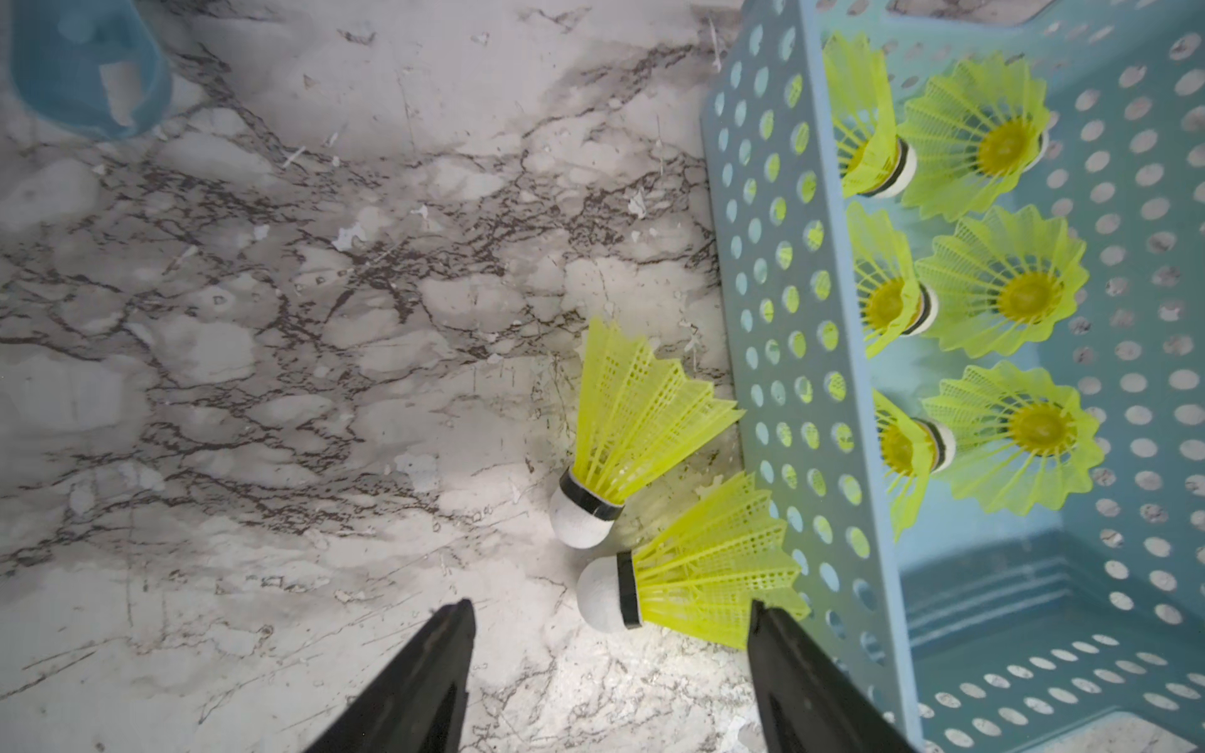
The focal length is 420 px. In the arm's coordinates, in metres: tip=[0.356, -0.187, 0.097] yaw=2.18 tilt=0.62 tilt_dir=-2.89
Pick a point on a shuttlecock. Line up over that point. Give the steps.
Shuttlecock: pixel (688, 584)
Where the gripper would land: (565, 546)
Gap right in the image ≈ 0.043 m
Gap up in the image ≈ -0.012 m
Image right, in the arm's axes = (cos(yaw), sin(yaw)) = (cos(2.18), sin(2.18)) = (-0.572, 0.820)
Image up, in the arm's axes = (-sin(yaw), cos(yaw)) = (-0.820, -0.572)
Move = gap right · image right + gap up · image up = 0.043 · (-0.572, 0.820) + (-0.012) · (-0.820, -0.572) = (-0.015, 0.042) m
New position = tip + move = (0.356, -0.187) + (-0.015, 0.042) = (0.341, -0.145) m
Distance to move = √((-0.015)² + 0.042²) = 0.045 m
Lined up already (within 0.02 m)? 0.045 ≥ 0.02, so no
